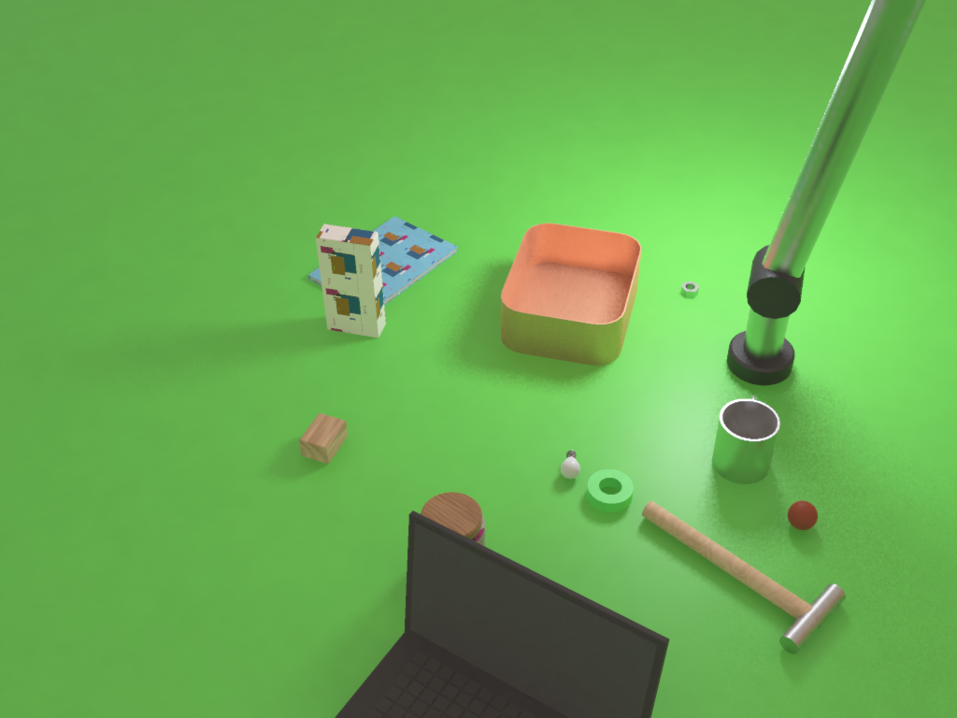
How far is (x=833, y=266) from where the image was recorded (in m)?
2.012

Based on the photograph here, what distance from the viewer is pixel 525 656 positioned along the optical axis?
4.409ft

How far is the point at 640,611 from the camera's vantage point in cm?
148.6

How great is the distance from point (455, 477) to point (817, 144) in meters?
0.672

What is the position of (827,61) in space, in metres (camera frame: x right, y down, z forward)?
(0.768, -0.655, 2.557)

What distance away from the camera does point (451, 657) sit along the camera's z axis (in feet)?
4.674

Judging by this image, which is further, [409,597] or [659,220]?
[659,220]

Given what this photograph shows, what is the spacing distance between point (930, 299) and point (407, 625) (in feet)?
3.512

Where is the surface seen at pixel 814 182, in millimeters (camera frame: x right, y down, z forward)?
(451, -237, 1561)

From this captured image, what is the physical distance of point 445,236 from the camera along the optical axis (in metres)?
2.092

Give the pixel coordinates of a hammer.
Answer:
(754,580)

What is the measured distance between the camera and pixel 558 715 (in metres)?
1.363

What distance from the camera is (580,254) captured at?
199.8 centimetres

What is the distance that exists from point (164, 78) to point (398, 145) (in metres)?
0.599

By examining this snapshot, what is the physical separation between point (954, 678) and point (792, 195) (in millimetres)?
658

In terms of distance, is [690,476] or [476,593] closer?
[476,593]

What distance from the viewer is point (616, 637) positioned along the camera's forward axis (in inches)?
48.92
